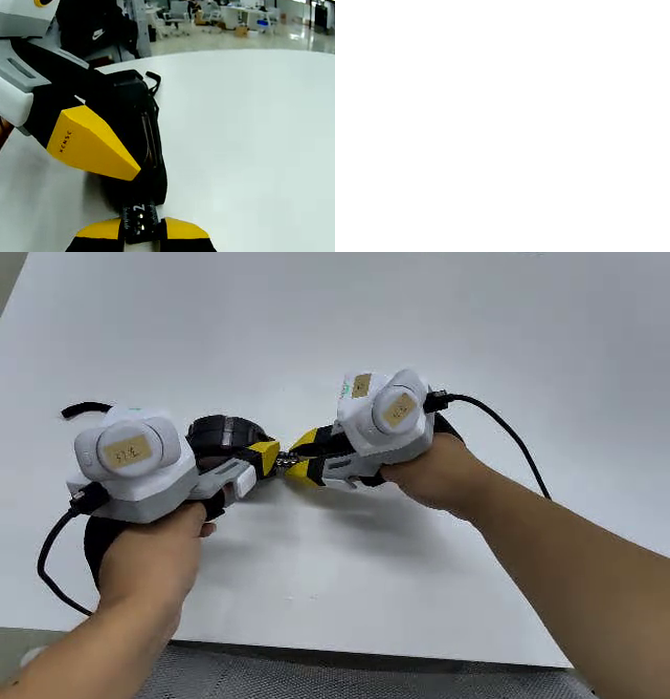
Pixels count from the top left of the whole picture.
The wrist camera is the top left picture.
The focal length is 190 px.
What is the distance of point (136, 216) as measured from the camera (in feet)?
0.40

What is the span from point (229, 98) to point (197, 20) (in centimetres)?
509.9

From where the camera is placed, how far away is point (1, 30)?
76 millimetres

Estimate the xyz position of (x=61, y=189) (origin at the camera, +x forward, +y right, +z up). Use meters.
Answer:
(0.164, -0.103, -0.064)

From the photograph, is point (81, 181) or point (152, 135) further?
point (81, 181)

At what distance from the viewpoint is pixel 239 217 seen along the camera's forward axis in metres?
0.14

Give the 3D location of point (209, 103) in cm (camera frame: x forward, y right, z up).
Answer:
(27.4, 6.0, 3.2)

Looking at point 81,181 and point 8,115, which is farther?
point 81,181

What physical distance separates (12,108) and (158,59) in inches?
16.66

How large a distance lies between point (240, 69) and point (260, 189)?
0.29 m

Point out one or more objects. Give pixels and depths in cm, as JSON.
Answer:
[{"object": "blade", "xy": [138, 215], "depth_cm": 12.3}]

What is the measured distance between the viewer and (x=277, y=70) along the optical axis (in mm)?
367

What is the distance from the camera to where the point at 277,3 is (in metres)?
4.10

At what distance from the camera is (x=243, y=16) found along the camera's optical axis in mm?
3847

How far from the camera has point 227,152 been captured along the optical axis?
19.4cm

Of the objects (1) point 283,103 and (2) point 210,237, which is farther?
(1) point 283,103

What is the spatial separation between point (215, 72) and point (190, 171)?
0.809ft

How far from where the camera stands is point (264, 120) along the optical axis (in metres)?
0.23
